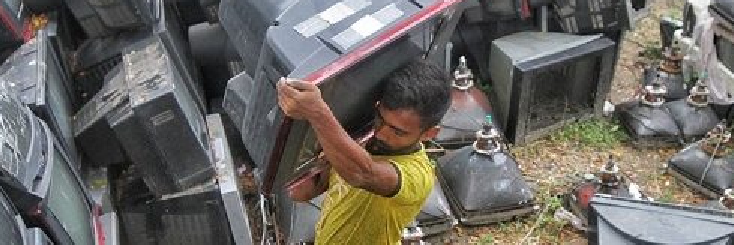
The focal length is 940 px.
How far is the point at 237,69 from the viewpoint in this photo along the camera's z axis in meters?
5.07

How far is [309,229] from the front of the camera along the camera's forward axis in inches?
163

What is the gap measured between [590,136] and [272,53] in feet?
10.0

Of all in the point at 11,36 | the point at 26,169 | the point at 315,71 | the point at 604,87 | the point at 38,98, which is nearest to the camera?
the point at 315,71

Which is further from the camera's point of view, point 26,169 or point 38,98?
point 38,98

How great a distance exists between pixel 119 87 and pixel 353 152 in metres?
2.00

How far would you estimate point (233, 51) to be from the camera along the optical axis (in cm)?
500

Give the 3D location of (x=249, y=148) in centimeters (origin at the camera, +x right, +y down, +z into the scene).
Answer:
(-34, 8, 283)

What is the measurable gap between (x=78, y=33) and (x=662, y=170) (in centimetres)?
316

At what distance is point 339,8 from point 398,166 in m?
0.50

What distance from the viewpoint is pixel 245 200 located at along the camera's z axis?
4.68 meters

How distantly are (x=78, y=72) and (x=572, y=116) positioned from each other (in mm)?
2667

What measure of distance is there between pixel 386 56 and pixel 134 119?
62.6 inches

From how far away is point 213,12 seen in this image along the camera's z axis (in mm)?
4962

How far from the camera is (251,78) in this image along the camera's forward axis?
10.6 ft

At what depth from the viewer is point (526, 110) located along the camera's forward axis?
201 inches

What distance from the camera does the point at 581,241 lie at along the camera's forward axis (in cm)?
449

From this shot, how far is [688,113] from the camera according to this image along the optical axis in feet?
16.9

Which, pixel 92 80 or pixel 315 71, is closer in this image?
pixel 315 71

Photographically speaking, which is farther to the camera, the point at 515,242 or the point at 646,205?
the point at 515,242

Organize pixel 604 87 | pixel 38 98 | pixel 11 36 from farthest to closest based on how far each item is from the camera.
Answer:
pixel 604 87
pixel 11 36
pixel 38 98

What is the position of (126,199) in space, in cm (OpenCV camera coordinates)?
(-102, 33, 414)

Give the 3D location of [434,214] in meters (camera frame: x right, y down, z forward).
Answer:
(0.32, 0.43, 4.41)
